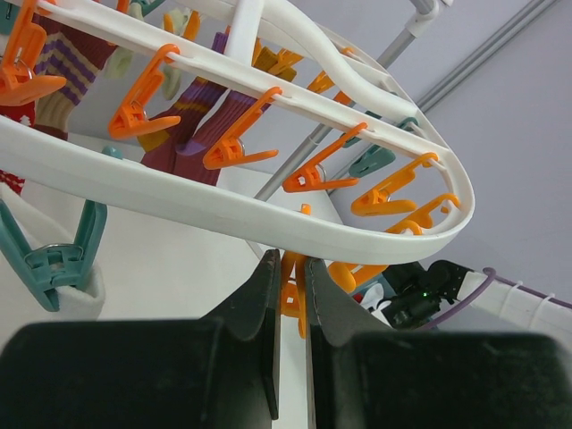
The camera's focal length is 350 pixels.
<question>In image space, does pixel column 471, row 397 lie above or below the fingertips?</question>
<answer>below</answer>
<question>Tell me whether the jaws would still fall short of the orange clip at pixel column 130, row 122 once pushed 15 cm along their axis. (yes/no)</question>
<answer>no</answer>
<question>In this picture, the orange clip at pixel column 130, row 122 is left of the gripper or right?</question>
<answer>left</answer>
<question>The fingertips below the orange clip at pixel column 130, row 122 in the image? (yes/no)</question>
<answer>yes</answer>
